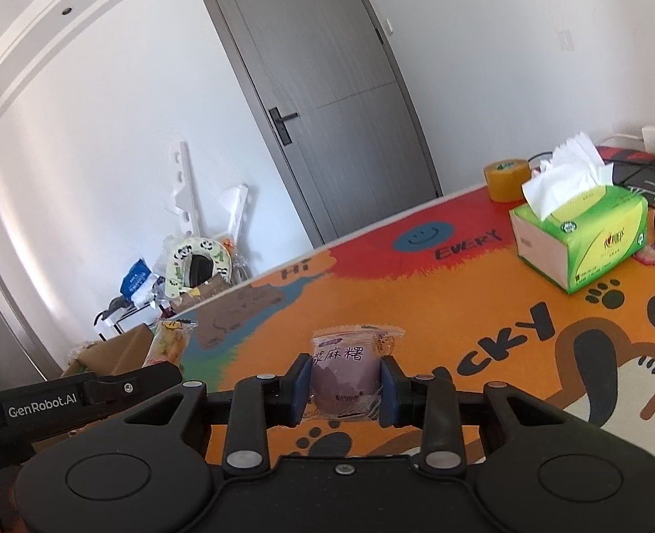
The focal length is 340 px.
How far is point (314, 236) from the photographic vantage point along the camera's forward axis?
6.646ft

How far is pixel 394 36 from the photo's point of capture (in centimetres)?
149.4

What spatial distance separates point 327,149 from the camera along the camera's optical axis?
1843 millimetres

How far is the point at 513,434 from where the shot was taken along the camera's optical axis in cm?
5.9

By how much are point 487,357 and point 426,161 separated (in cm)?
186.8

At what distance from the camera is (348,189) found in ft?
6.38

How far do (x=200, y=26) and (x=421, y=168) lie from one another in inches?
62.36

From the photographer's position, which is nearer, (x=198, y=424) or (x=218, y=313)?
(x=198, y=424)

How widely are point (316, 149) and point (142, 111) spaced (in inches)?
42.35

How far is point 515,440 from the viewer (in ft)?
0.18

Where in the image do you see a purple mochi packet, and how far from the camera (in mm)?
(347, 372), 126 mm

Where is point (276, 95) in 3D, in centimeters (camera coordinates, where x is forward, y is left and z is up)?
(170.4, 28.8, 94.8)

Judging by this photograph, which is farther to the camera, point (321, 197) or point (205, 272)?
point (321, 197)

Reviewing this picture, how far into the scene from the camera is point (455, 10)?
34.00 inches

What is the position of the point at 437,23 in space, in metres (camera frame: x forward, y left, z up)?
(1.029, -0.413, 0.961)

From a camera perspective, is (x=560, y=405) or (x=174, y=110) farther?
(x=174, y=110)

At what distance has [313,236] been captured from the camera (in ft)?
6.65

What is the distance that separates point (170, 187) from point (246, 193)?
1.603 ft
